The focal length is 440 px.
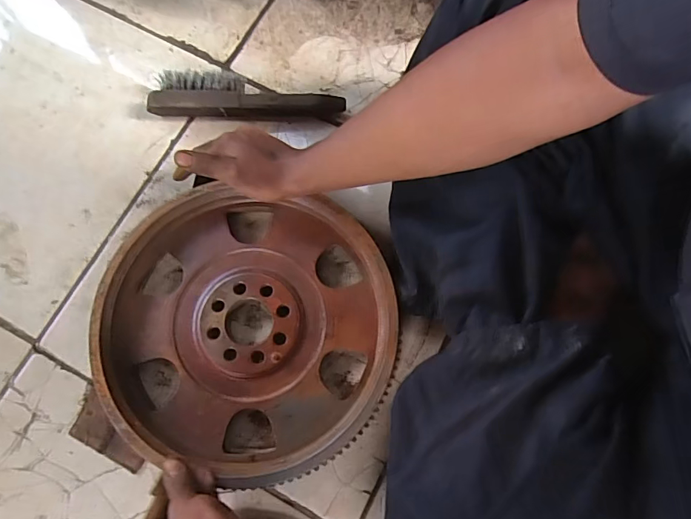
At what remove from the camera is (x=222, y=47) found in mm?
588

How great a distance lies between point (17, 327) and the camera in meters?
0.496

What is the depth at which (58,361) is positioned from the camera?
19.27 inches

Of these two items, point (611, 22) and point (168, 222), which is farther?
point (168, 222)

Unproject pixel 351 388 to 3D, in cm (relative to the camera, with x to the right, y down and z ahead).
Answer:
(0.6, 14.1, 48.6)

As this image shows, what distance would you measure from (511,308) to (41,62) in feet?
2.098

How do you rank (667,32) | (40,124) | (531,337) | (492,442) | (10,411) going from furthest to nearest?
(40,124), (10,411), (531,337), (492,442), (667,32)

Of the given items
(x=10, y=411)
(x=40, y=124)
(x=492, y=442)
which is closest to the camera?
(x=492, y=442)

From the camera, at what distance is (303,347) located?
0.472 metres

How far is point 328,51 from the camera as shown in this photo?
586 mm

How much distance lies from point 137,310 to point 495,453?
378mm

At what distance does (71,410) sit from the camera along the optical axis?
47.4 cm

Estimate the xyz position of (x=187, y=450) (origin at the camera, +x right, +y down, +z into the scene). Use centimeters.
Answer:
(-16.0, 19.3, 44.9)

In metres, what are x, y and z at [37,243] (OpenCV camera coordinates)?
(-0.360, -0.019, 0.517)

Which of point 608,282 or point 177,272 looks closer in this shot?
point 608,282

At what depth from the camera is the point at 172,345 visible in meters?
0.475

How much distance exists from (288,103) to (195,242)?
0.201 metres

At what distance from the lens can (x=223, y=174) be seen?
0.435m

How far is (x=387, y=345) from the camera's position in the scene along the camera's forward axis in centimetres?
44.7

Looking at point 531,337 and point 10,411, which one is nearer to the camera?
point 531,337

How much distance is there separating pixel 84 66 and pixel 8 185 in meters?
0.177

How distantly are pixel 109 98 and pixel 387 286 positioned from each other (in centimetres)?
42.6

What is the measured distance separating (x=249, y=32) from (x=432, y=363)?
1.598 ft
